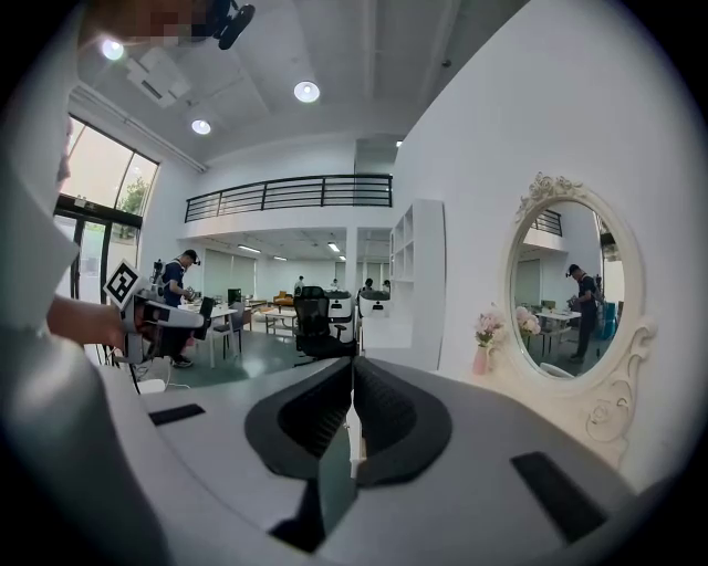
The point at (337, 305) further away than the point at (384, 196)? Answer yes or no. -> no
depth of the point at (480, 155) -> 0.67 metres
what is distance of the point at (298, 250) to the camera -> 5.65 metres
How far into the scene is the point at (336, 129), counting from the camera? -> 3.56 metres
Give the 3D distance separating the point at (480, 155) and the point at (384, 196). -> 3.39 metres
